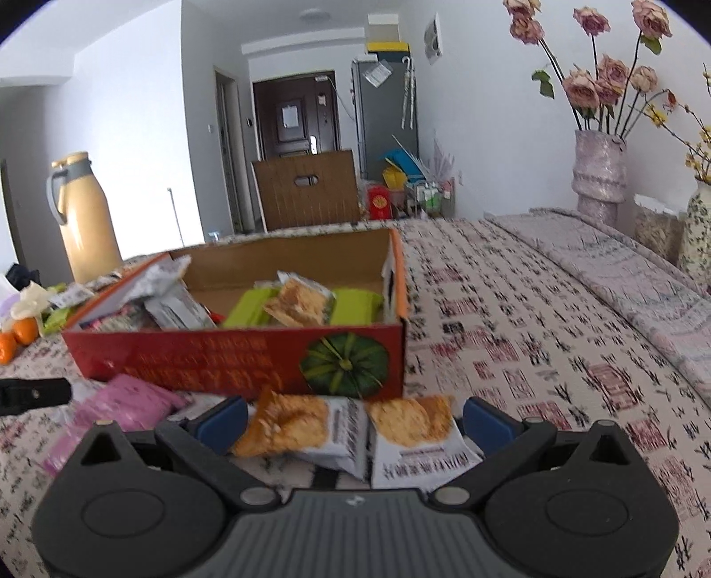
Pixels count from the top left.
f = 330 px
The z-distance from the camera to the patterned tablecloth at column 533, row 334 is 290 millimetres.
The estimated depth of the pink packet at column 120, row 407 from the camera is 180 millimetres.
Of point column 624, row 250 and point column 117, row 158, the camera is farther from point column 117, row 158.
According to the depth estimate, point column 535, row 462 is 70 millimetres from the camera.
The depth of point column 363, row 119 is 2623 millimetres.
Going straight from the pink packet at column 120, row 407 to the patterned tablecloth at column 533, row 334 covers 356 millimetres.
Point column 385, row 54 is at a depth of 2339 millimetres.
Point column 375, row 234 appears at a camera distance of 390 millimetres.
